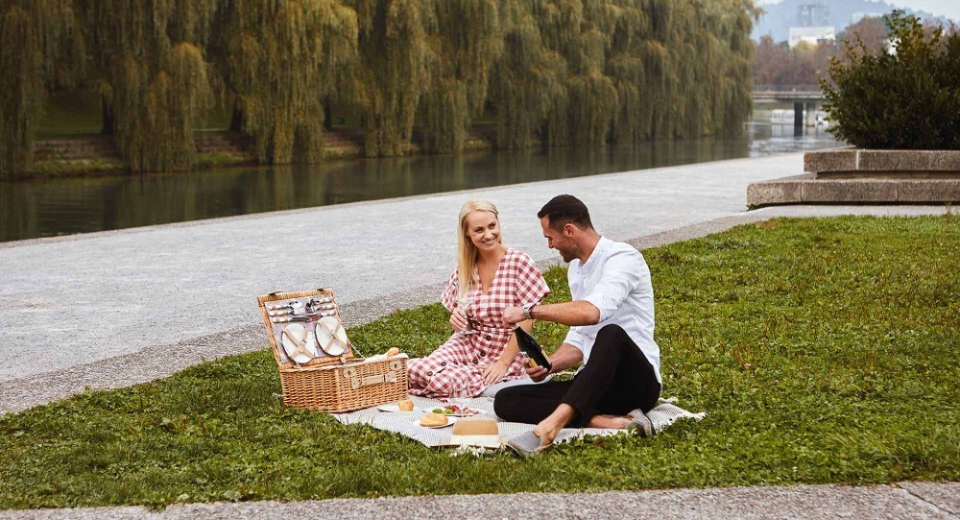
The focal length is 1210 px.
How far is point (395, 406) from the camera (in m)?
6.273
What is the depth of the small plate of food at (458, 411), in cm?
609.0
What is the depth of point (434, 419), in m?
5.820
